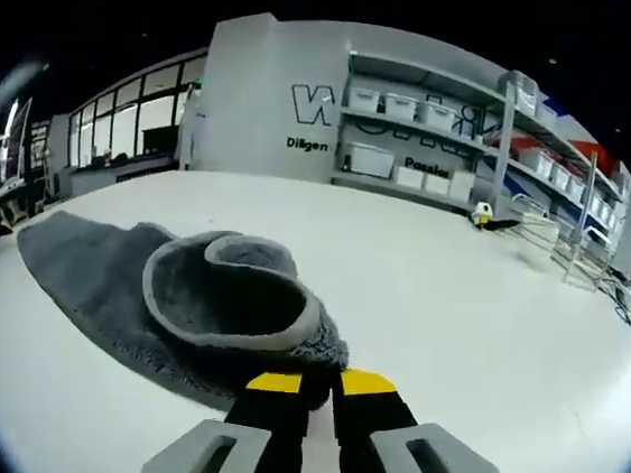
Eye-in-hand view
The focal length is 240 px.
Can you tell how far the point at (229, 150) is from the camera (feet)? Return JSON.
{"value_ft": 8.2}

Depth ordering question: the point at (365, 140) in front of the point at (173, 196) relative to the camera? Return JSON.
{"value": false}

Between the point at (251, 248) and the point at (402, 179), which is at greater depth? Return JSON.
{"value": "point at (402, 179)"}

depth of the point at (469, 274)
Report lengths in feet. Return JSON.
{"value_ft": 1.1}

